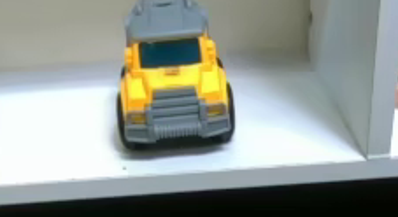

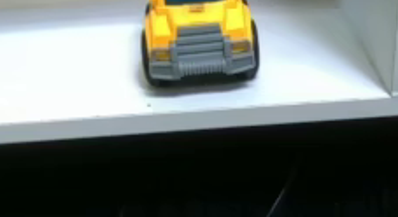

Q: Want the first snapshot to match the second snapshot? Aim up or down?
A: Down.
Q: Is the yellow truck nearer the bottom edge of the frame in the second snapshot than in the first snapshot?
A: No.
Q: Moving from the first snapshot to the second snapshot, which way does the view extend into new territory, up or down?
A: Down.
